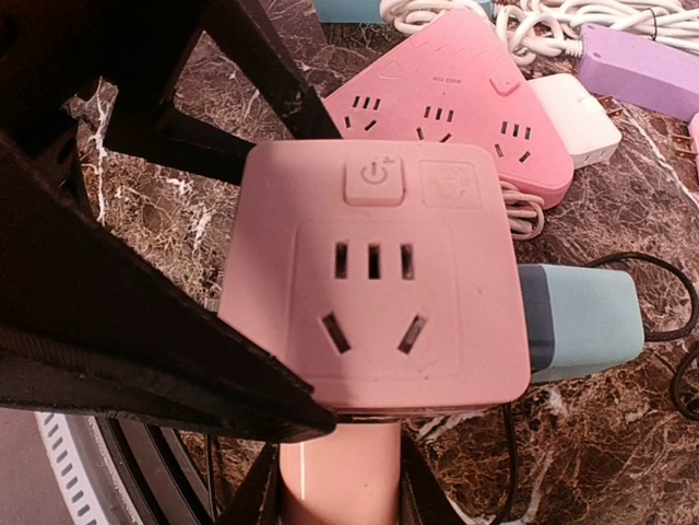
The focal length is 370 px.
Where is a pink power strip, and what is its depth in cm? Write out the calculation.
Position in the image: (372, 276)
Edge pixels: (225, 277), (518, 277)
Size in the image = 518 - 225 = 293 px
Actual size ≈ 5.7 cm
Depth = focal length · actual size / size in the image = 370 · 5.7 / 293 = 7.2 cm
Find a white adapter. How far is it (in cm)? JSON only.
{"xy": [588, 131], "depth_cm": 17.8}
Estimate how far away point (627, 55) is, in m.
0.17
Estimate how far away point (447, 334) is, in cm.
6.4
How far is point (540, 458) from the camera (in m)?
0.14
